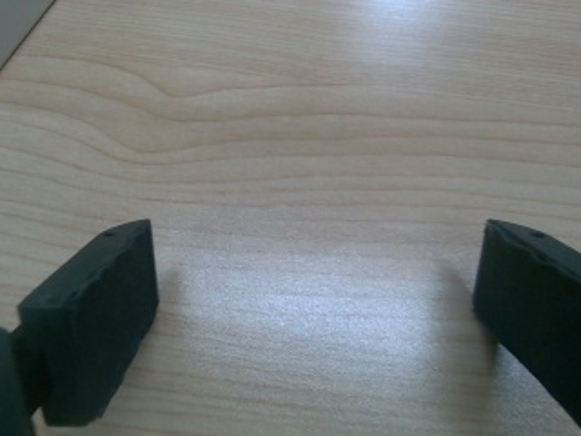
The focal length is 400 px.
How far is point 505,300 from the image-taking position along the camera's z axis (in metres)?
0.08

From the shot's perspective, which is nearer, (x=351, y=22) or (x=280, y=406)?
(x=280, y=406)

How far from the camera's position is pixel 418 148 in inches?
5.11

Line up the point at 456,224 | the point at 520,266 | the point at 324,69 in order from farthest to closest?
1. the point at 324,69
2. the point at 456,224
3. the point at 520,266

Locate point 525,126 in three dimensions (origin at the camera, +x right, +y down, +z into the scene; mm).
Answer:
(79, -31, 135)

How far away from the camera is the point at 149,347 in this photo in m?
0.10

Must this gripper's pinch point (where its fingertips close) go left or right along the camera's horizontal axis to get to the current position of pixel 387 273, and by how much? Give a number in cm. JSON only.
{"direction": "right", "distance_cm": 2.1}

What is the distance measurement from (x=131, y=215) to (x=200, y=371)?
1.97 inches

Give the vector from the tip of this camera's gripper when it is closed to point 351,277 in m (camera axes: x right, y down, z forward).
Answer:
(0.011, 0.010, -0.003)

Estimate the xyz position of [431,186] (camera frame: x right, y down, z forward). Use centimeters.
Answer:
(4.4, -1.0, 12.3)

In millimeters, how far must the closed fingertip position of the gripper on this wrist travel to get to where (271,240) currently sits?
12

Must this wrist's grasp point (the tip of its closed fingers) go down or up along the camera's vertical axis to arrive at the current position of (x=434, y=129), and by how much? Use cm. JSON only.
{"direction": "up", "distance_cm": 3.6}

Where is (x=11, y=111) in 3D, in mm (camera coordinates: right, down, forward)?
(-97, -37, 133)

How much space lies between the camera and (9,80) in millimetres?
140

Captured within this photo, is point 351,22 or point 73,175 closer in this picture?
point 73,175

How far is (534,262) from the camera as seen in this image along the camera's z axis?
0.240 ft

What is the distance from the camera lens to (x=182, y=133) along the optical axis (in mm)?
130

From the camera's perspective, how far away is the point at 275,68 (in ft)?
0.48

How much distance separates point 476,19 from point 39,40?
17.3 centimetres

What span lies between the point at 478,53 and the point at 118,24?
5.54 inches

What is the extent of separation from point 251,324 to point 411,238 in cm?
5.2

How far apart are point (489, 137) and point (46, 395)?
0.14 m

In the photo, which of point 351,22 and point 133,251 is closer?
point 133,251

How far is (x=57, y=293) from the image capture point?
61 millimetres

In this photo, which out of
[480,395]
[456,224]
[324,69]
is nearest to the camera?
[480,395]

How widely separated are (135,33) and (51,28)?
0.03 m

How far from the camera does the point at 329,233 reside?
4.54 inches
